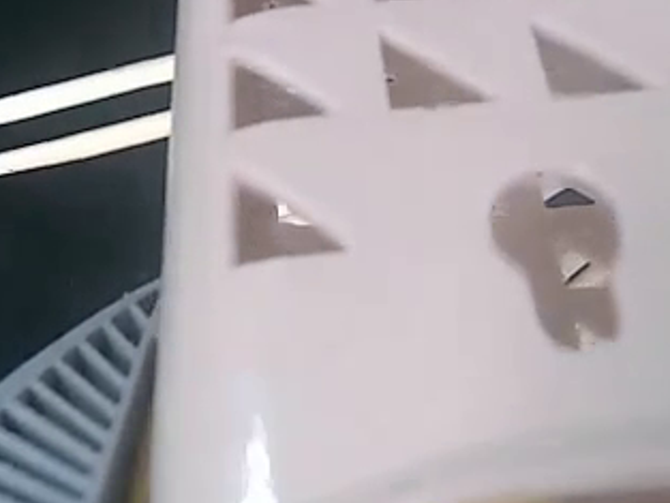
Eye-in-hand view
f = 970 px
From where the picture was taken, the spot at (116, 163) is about 23 cm away.
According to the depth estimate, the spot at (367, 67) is 11 cm from the camera.
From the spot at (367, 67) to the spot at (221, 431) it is 4 cm.
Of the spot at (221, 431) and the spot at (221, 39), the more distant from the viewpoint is the spot at (221, 39).
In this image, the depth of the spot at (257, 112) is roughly 11 cm.
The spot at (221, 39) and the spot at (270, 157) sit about 2 cm from each other.
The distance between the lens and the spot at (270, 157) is 10 cm.
